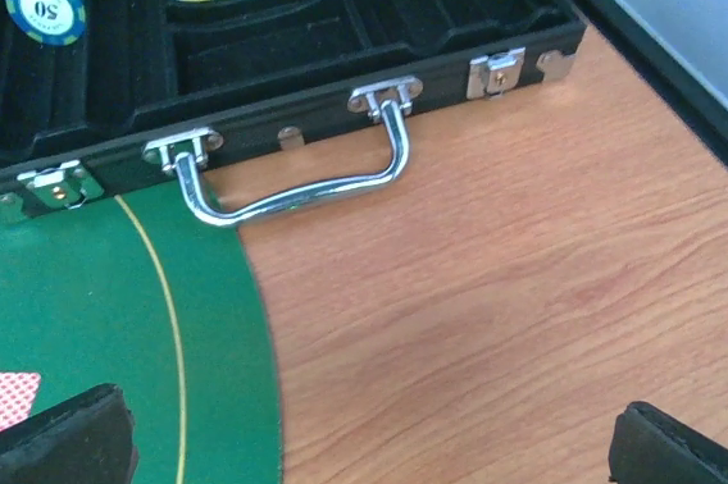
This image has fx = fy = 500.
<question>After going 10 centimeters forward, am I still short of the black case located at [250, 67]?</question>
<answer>yes</answer>
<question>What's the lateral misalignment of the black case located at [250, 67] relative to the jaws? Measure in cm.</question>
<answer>left 7.0 centimeters</answer>
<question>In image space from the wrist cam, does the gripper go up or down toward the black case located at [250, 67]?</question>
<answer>up</answer>
